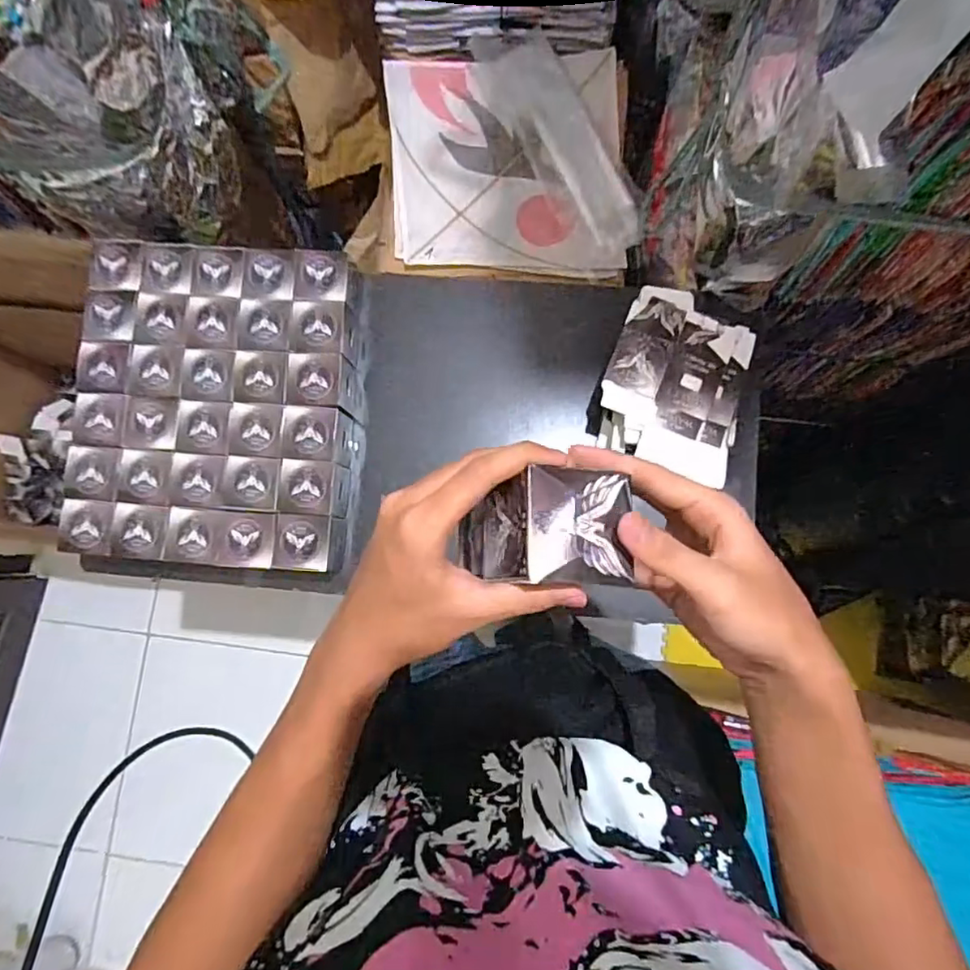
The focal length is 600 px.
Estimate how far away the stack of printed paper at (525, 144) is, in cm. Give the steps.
Endpoints: (394, 203), (636, 203)
Real span ≈ 35.6 cm
Apparent span = 636 − 394 = 242 px
Depth = focal length × real span / apparent span = 600 × 35.6 / 242 = 88.3 cm
